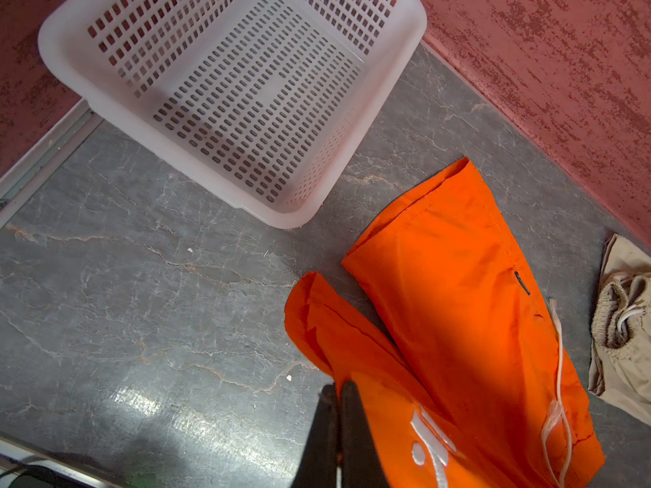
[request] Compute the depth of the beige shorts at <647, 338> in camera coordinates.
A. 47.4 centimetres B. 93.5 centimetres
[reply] A
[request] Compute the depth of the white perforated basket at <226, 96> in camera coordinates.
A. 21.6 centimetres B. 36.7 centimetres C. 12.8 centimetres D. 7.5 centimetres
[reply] B
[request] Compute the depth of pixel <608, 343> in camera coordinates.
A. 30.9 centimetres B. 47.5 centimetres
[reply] B
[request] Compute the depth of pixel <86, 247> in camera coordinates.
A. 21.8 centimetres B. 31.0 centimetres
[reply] B
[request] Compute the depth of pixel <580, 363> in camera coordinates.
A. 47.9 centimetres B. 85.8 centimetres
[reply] A
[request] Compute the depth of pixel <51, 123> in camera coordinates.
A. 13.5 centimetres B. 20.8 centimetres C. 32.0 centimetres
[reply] C
